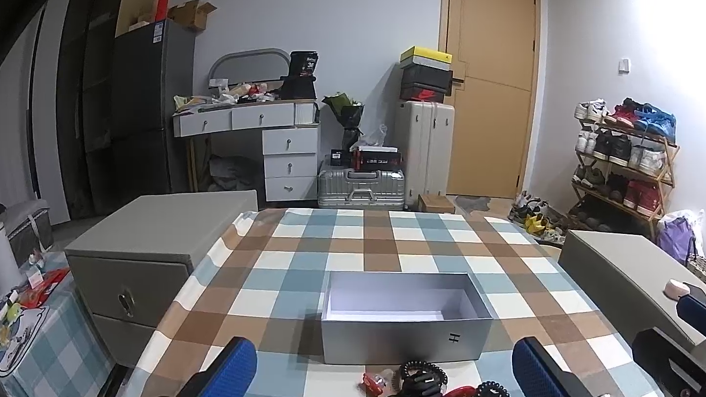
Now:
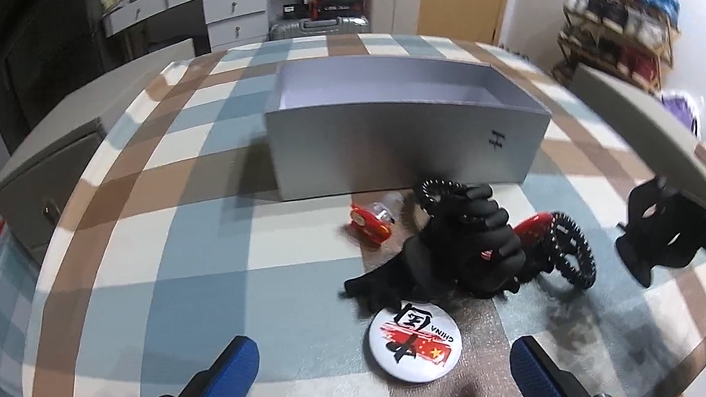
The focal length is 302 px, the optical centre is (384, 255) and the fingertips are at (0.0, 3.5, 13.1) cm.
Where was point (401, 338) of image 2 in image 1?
out of view
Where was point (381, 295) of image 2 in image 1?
out of view
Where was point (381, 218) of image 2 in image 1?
[378, 383]
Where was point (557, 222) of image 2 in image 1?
[489, 387]
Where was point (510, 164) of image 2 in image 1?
[466, 350]
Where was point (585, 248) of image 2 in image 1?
out of view
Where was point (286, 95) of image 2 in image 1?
[331, 299]
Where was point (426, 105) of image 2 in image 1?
[411, 322]
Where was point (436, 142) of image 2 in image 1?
[418, 340]
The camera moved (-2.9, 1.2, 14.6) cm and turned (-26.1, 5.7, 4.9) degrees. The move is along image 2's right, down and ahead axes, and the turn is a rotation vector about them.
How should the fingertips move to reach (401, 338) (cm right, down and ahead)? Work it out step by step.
Same point in image 1: out of view, so can't triangulate
Estimated depth ≈ 12.8 cm
Right of the camera = (x - centre x) × depth / focal length = (401 - 384) × 12.8 / 302 = 0.7 cm
Down from the camera = (y - centre y) × depth / focal length = (338 - 255) × 12.8 / 302 = 3.5 cm
Offset = (right, down, depth) - fingertips = (0.7, 3.5, 12.8) - (0.0, 3.5, 13.1) = (0.7, 0.0, -0.3) cm
Is that point where the fingertips would close? yes
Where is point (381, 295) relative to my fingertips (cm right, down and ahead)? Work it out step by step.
Same point in image 1: out of view, so can't triangulate
Estimated depth ≈ 13.8 cm
Right of the camera = (x - centre x) × depth / focal length = (381 - 384) × 13.8 / 302 = -0.1 cm
Down from the camera = (y - centre y) × depth / focal length = (295 - 255) × 13.8 / 302 = 1.8 cm
Offset = (right, down, depth) - fingertips = (-0.1, 1.8, 13.8) - (0.0, 3.5, 13.1) = (-0.1, -1.7, 0.7) cm
Is that point where the fingertips would close? maybe
